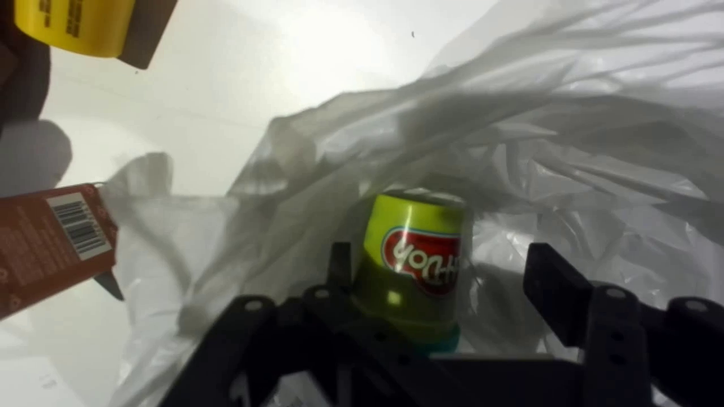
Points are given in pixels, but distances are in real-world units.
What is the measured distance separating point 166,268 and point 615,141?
0.496 ft

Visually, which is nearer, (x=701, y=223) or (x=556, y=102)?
(x=556, y=102)

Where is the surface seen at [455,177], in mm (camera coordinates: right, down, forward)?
(36, -11, 166)

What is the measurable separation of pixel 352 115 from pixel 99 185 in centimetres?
15.8

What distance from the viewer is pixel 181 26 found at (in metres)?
0.188

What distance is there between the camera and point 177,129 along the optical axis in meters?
0.199

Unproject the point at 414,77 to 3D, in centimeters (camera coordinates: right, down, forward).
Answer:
(2.1, -5.4, 17.5)

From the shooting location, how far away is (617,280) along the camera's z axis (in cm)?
17.6

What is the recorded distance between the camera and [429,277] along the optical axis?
14.7 cm

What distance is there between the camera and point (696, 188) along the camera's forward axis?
15.0cm

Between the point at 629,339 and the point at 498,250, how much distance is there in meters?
0.090

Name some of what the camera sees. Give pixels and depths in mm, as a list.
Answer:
- green tub [415,249]: 146 mm

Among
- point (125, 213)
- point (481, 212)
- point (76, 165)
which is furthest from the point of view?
point (76, 165)

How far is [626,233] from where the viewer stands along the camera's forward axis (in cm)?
16.9

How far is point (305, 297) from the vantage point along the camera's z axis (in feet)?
0.389

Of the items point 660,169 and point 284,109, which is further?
point 284,109

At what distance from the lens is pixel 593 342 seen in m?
0.092

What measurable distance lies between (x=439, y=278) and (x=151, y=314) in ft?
0.299
